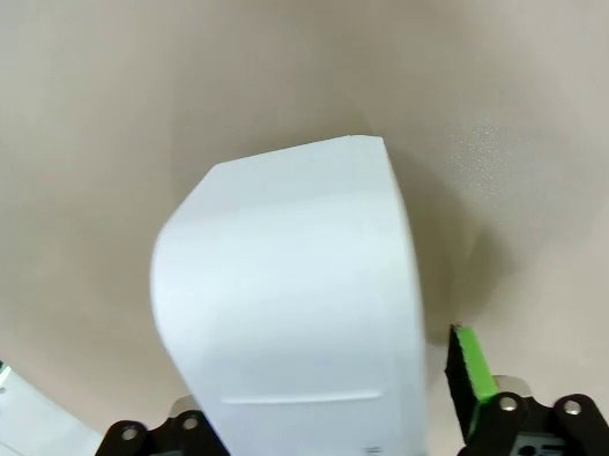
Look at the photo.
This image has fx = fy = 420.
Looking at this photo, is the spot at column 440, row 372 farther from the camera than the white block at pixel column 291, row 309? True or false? True
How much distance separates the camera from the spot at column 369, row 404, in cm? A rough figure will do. About 8 centimeters
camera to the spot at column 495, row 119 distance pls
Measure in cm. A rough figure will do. About 12 centimeters
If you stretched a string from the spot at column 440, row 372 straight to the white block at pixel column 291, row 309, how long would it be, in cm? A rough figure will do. About 13 centimeters
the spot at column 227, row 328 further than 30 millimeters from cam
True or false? True
